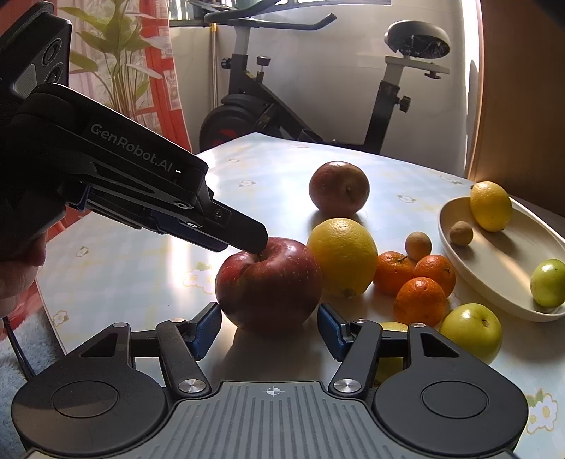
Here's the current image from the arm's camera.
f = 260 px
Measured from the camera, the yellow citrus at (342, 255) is 17.3 centimetres away.
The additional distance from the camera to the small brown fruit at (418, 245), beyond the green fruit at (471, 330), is 9.4 centimetres.
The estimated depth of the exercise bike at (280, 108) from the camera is 86.5 centimetres.
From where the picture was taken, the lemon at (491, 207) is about 21.3 centimetres away.
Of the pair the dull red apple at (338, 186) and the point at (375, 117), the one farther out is the point at (375, 117).
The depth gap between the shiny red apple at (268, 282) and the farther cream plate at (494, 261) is 7.5 centimetres.
